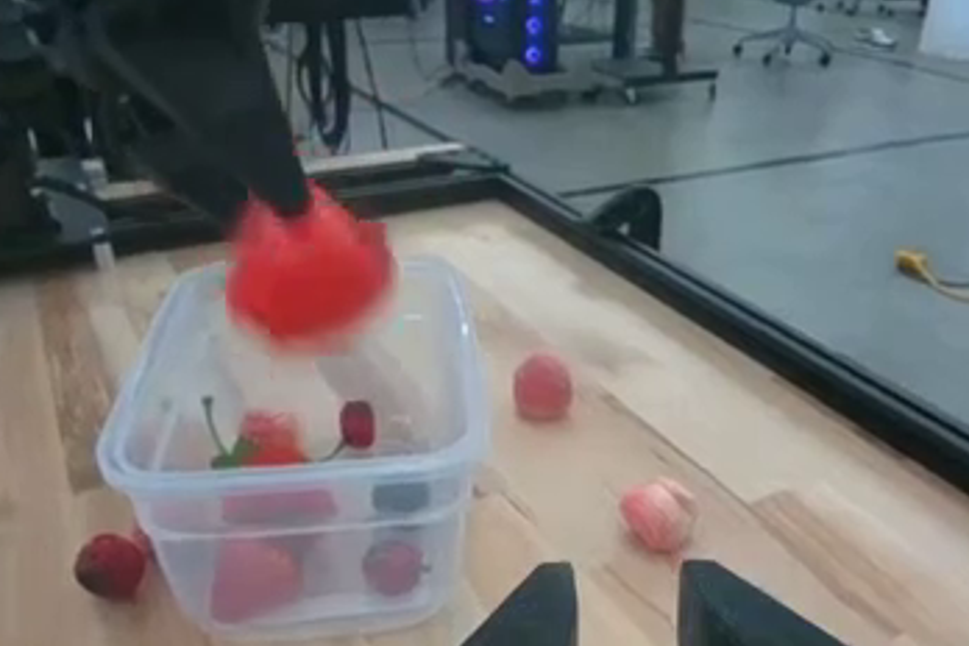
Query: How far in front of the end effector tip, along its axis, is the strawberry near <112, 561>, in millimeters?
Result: Counting only the direction the gripper points, the strawberry near <112, 561> is ahead of the jaw tips by 204 millimeters.
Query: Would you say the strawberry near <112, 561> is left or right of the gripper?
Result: Relative to the end effector, the strawberry near <112, 561> falls on the left.
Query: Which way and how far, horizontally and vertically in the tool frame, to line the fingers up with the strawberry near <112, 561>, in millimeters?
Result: In the gripper's frame, pointing the fingers straight at the strawberry near <112, 561> calls for a shift of 171 millimeters to the left and 106 millimeters down.
